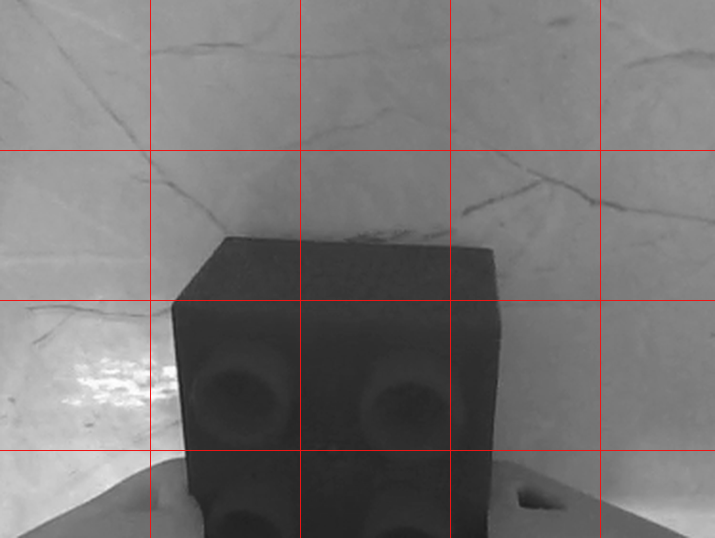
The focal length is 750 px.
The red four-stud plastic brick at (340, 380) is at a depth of 7.4 centimetres.
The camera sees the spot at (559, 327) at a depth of 9.2 centimetres.
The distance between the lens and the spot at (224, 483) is 7.9 centimetres.
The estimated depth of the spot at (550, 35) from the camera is 7.9 centimetres.
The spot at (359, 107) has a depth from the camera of 8.5 centimetres.
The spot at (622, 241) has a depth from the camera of 8.7 centimetres.
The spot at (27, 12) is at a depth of 8.5 centimetres.
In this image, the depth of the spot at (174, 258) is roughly 9.4 centimetres.
